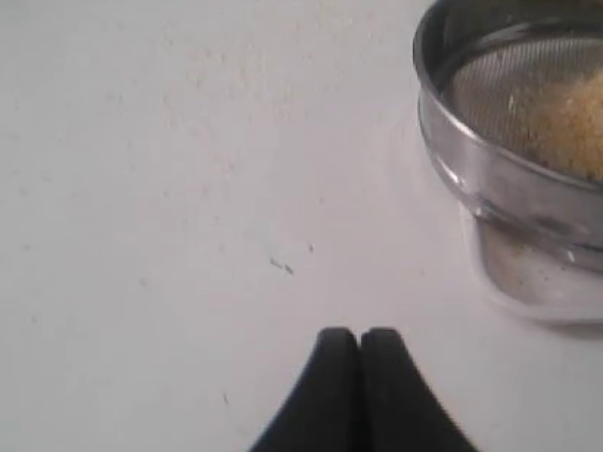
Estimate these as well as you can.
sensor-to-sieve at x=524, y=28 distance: 43 centimeters.
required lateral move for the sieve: Right.
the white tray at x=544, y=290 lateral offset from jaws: 8 centimeters right.
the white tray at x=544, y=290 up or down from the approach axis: Move down.
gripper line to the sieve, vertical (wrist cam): 1 centimeter up.
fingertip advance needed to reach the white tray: 18 centimeters.
